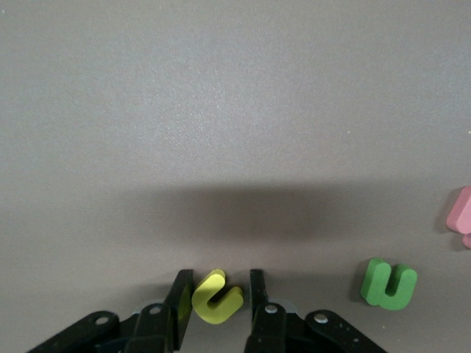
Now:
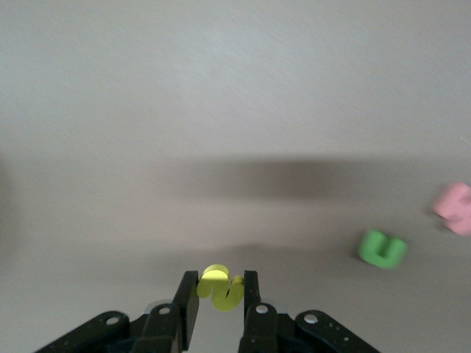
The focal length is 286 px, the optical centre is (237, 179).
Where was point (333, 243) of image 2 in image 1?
[324, 282]
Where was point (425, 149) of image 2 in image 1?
[426, 149]
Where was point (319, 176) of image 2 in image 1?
[299, 194]
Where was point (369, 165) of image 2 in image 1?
[361, 174]
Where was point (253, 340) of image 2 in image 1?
on the gripper
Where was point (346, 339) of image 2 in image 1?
on the gripper
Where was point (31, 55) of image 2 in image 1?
out of view
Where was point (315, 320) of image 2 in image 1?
on the gripper
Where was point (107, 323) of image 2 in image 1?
on the gripper
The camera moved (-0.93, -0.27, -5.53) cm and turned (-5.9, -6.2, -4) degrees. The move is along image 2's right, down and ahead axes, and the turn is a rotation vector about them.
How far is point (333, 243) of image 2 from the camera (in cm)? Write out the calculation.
Match in image 1: (324, 282)
Lens distortion: small
Without the rotation = (324, 282) rotated by (5.9, 6.2, 4) degrees = (349, 260)
Disparity in y = 260 - 243 = 17 px
Pixels from centre = 260 - 179 = 81 px
Depth = (focal length * move down - pixels from centre * move ahead) / disparity = (286 * (-0.27) - 81 * (-5.53)) / 17 = (-77.22 - (-447.93)) / 17 = 370.71 / 17 = 21.8 cm
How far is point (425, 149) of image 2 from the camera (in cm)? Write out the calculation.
Match in image 1: (426, 149)
Lens distortion: small
Without the rotation = (426, 149) rotated by (5.9, 6.2, 4) degrees = (480, 131)
Disparity in x = 480 - 425 = 55 px
Pixels from centre = 480 - 237 = 243 px
Depth = (focal length * move right - pixels from centre * move ahead) / disparity = (286 * (-0.93) - 243 * (-5.53)) / 55 = (-265.98 - (-1343.79)) / 55 = 1077.81 / 55 = 19.6 cm
